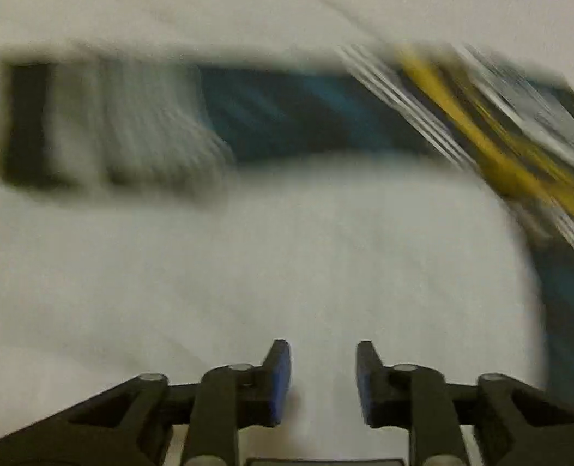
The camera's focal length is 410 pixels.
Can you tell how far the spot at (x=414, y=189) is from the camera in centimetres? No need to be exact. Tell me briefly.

The distance from the camera to the spot at (x=414, y=189) is 30 centimeters.

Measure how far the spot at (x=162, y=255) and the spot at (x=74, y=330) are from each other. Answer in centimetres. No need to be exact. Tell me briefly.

Going straight from the spot at (x=162, y=255) to the spot at (x=74, y=330) covers 7 centimeters.

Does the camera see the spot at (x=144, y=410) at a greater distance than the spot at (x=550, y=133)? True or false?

False

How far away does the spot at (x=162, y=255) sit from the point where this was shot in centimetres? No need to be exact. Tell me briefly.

The spot at (x=162, y=255) sits 22 centimeters from the camera.

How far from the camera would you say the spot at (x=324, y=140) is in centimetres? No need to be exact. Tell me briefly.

The estimated depth of the spot at (x=324, y=140) from the camera is 29 centimeters.

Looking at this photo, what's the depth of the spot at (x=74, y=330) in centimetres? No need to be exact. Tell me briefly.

The distance from the camera to the spot at (x=74, y=330) is 19 centimeters.

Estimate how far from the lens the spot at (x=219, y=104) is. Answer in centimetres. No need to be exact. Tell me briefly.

The range from the camera to the spot at (x=219, y=104) is 29 centimeters.

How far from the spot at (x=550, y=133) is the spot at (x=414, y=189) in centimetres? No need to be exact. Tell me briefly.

Going straight from the spot at (x=414, y=189) to the spot at (x=550, y=133) covers 25 centimeters.

